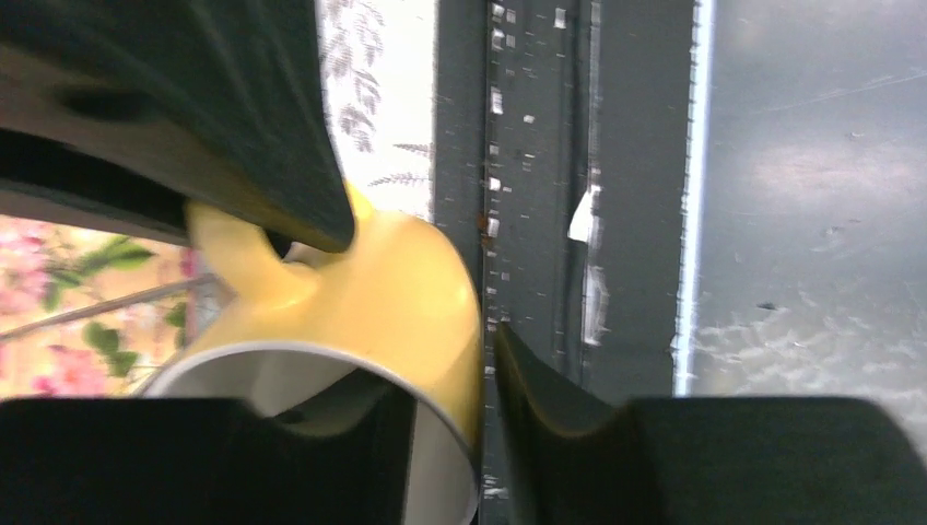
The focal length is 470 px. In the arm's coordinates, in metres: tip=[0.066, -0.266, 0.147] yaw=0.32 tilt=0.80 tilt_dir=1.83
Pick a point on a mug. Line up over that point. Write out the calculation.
Mug: pixel (368, 311)
Going straight down, the gripper lands at: (458, 326)
Error right in the picture ≈ -0.021 m
Error up in the picture ≈ 0.012 m
Picture right, in the arm's axes = (cos(yaw), sin(yaw)) = (cos(0.32), sin(0.32)) = (0.949, 0.315)
Picture up, in the arm's axes = (-sin(yaw), cos(yaw)) = (-0.315, 0.949)
Move = error right * picture right + error up * picture up = -0.021 * (0.949, 0.315) + 0.012 * (-0.315, 0.949) = (-0.024, 0.005) m
Goal = tip + move = (0.066, -0.266) + (-0.024, 0.005) = (0.042, -0.261) m
Length of the move = sqrt((-0.024)^2 + 0.005^2) = 0.025 m
Lined up to begin with (within 0.02 m)? 0.025 >= 0.02, so no
